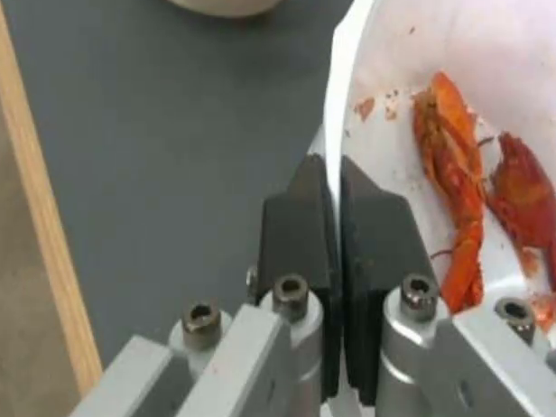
Question: Looking at this photo, what's the depth of the surface at column 79, row 72, in cm? No need to be exact.
Answer: 35 centimeters

Question: What is the distance between the camera and the surface at column 375, row 166, in cm? No need to be exact.
Answer: 20 centimeters

Question: the surface at column 490, row 130 vs the surface at column 113, row 144, which is further away
Answer: The surface at column 113, row 144

